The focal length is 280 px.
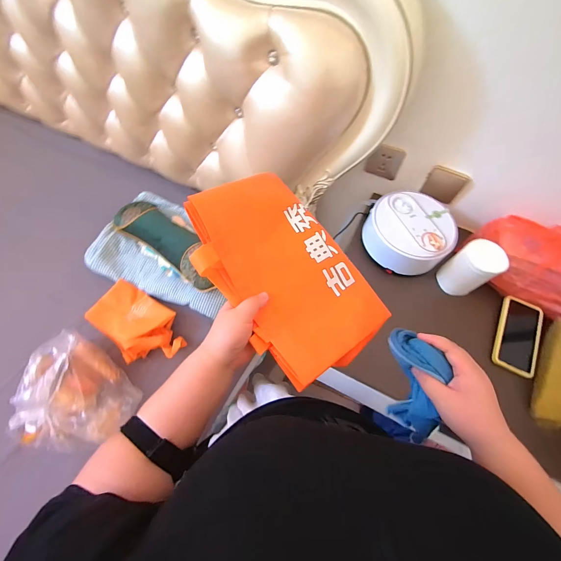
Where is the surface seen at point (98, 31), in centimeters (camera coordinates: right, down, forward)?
(-41.9, -57.4, 65.0)

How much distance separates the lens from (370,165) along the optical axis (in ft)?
2.447

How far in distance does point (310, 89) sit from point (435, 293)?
558mm

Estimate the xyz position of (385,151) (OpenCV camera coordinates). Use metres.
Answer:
(0.264, -0.326, 0.711)

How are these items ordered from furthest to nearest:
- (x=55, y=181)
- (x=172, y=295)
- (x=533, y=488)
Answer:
(x=55, y=181) → (x=172, y=295) → (x=533, y=488)

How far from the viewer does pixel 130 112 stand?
779 mm

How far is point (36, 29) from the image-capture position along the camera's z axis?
73.5 centimetres

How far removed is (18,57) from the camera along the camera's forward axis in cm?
83.5

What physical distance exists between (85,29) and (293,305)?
2.717ft

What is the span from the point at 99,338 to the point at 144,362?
14.7cm

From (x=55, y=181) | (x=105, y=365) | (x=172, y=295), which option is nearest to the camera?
(x=105, y=365)

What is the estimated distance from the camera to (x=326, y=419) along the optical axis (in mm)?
349

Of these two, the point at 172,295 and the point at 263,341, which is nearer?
the point at 263,341

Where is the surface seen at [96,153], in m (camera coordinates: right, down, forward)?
(-0.810, -0.558, 1.240)

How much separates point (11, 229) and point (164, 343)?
0.831 meters

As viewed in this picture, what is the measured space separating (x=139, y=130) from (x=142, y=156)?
0.126m

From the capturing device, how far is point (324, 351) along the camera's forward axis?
0.364 metres

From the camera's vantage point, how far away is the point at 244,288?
1.208ft

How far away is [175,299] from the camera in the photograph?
0.845m

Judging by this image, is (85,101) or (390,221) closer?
(390,221)

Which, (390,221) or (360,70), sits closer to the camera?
(360,70)

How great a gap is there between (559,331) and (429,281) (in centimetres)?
27.2

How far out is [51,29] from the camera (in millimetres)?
712
